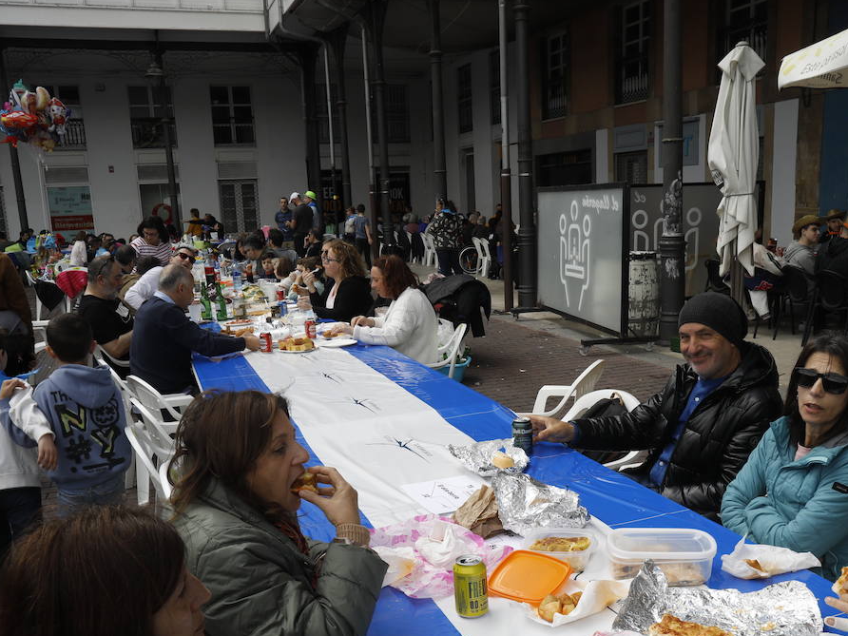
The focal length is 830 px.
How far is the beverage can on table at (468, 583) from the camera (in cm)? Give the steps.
Opposite edges: (468, 556), (472, 617)
Actual size ≈ 15.4 cm
Size in pixels = √((472 - 468)² + (617 - 556)²) = 61 px
Distance from the camera = focal length · actual size / size in pixels = 830 · 15.4 / 61 = 209.5 cm
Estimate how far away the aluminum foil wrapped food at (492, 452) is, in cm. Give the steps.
Opposite edges: (448, 449), (529, 459)
Actual size ≈ 31.4 cm
Size in pixels = √((529 - 448)² + (459 - 449)²) = 82 px
Distance from the camera = focal length · actual size / size in pixels = 830 · 31.4 / 82 = 317.8 cm
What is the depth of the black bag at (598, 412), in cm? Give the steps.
Opposite edges: (603, 398), (603, 464)
Actual size ≈ 32.6 cm
Size in pixels = 464 - 398 = 66 px
Distance from the camera = focal length · actual size / size in pixels = 830 · 32.6 / 66 = 410.0 cm
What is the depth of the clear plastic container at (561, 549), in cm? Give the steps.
Opposite edges: (526, 536), (587, 565)
Actual size ≈ 19.7 cm
Size in pixels = √((587 - 526)² + (565 - 536)²) = 68 px
Distance from the camera = focal length · actual size / size in pixels = 830 · 19.7 / 68 = 240.5 cm
